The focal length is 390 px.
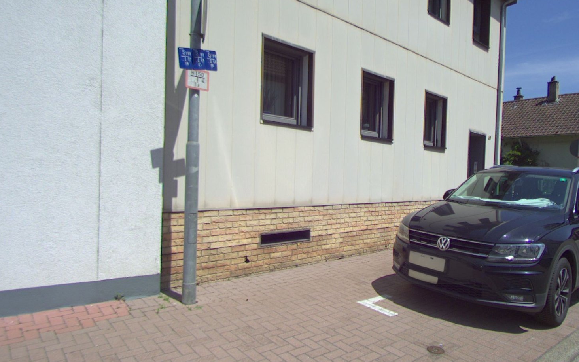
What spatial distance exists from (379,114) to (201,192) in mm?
3989

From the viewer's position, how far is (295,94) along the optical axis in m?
5.99

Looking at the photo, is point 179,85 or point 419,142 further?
point 419,142

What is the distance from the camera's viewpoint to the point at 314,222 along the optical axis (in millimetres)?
5938

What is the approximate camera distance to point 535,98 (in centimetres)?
2308

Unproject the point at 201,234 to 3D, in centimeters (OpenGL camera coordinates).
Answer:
(-104, -61, -474)

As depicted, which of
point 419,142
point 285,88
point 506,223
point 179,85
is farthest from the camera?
point 419,142

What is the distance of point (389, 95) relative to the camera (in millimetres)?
7232

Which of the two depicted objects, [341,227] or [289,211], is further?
[341,227]

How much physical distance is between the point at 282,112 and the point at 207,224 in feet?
7.63

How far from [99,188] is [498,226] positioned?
3989mm

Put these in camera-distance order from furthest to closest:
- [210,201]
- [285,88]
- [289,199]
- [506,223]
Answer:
1. [285,88]
2. [289,199]
3. [210,201]
4. [506,223]

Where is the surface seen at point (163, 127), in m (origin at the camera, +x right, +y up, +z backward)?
(-1.38, 0.56, -4.44)

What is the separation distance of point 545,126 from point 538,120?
1111 millimetres

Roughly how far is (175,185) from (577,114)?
71.7 ft

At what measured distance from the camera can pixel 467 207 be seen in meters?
4.48

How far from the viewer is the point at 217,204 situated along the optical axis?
4.87 metres

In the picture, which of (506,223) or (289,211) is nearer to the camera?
(506,223)

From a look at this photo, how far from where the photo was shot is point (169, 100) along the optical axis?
4456mm

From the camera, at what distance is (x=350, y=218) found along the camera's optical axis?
652 cm

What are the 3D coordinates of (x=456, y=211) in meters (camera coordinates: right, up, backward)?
(1.90, -0.33, -4.34)

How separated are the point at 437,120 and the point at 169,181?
6345 mm

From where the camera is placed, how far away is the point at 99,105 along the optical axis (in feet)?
13.3
